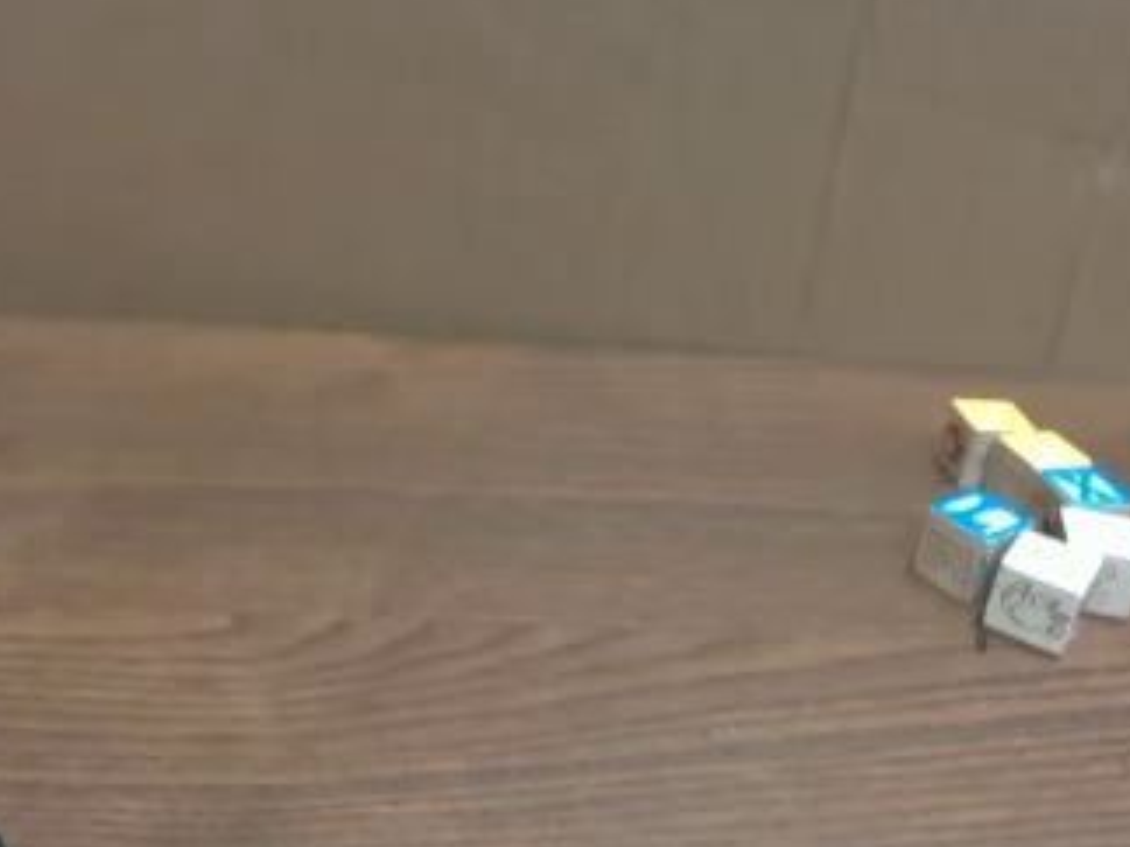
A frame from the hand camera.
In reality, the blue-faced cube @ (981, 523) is 0.031 m wide.
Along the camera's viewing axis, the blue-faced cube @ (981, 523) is 0.429 m out.
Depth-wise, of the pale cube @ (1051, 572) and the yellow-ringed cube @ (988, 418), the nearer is the pale cube.
